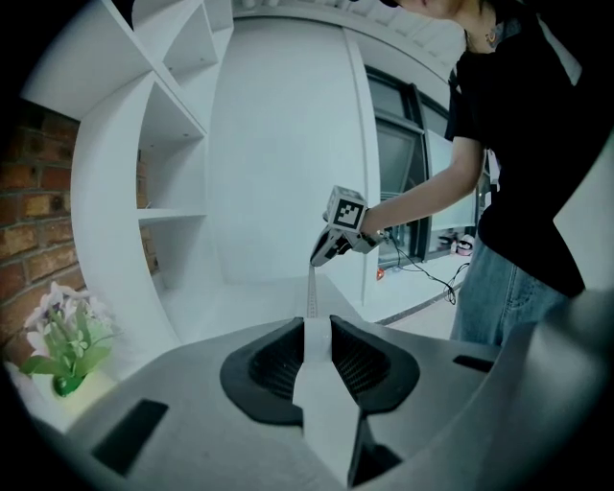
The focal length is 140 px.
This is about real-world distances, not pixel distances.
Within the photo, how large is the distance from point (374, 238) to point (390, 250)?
1.266 meters

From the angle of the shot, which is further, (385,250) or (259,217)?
(385,250)

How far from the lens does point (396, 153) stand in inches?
47.28

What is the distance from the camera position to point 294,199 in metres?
0.725

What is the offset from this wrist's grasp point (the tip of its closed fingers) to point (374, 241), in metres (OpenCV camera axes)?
(0.144, -0.065, 0.218)

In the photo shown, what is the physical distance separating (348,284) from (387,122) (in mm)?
1476

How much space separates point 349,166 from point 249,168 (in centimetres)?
54.0

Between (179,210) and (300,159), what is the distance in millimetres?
625

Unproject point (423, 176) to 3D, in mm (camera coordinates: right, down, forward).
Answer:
(1193, -733, 1220)

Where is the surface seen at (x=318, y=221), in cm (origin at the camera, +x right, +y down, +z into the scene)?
(4.6, -13.7, 77.9)

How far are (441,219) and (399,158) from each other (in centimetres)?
96.2

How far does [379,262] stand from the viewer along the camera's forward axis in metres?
1.268

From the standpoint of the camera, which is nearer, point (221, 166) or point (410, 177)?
point (221, 166)

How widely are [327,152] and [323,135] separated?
10.4 cm

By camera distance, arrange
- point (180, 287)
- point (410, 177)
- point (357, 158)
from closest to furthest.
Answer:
point (180, 287)
point (357, 158)
point (410, 177)

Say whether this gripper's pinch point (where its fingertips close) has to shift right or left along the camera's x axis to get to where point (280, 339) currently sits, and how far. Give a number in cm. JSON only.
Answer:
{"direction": "left", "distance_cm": 2.6}

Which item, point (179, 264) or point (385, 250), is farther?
point (385, 250)

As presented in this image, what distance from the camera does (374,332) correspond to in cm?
8.0

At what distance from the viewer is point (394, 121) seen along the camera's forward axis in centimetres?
98.4

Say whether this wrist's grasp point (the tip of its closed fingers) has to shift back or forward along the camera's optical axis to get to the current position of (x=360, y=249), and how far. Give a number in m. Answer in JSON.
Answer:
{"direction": "forward", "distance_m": 0.226}

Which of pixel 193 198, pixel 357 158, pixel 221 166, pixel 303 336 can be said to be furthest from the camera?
pixel 357 158

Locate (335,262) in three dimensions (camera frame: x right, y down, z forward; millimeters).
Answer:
(148, 96, 855)

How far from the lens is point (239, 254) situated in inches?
28.34

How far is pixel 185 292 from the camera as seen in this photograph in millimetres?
371

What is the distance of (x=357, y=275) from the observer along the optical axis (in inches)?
36.02

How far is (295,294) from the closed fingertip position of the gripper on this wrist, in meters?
0.309

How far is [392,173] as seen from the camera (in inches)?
48.83
